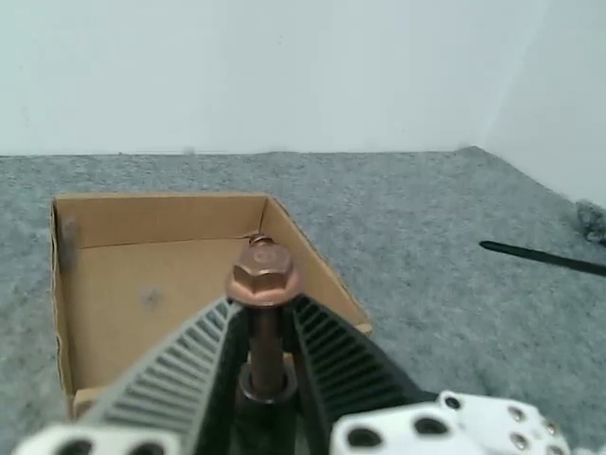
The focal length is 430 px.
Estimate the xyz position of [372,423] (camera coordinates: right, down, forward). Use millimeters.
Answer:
(12, 32, 71)

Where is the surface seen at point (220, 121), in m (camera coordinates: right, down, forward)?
(-0.110, -0.148, 0.571)

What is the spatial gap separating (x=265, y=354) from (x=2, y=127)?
0.50 meters

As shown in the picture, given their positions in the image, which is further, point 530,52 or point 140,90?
point 530,52

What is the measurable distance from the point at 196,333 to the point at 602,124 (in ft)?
2.47

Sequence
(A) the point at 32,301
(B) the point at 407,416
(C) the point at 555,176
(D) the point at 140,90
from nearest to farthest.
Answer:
(B) the point at 407,416, (A) the point at 32,301, (D) the point at 140,90, (C) the point at 555,176

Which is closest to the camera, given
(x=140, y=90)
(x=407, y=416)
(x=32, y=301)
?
(x=407, y=416)

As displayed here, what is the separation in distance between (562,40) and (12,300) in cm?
80.2

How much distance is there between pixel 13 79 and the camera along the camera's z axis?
1.474 feet

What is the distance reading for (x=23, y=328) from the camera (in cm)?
28.7

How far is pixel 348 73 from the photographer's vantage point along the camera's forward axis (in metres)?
0.61

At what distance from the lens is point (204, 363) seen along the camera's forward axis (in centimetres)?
9.1

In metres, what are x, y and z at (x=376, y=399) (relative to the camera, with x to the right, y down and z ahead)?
(0.014, 0.031, 0.080)

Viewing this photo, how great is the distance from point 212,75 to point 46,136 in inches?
8.04

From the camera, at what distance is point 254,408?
5.27 inches

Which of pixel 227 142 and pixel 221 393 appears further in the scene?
pixel 227 142

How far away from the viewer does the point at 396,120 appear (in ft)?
2.29

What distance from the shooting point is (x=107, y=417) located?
76mm

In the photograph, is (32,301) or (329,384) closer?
(329,384)

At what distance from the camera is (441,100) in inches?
27.91

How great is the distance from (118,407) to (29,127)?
1.671 feet

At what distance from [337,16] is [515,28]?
1.073 feet

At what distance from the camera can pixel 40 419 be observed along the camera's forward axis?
239 mm
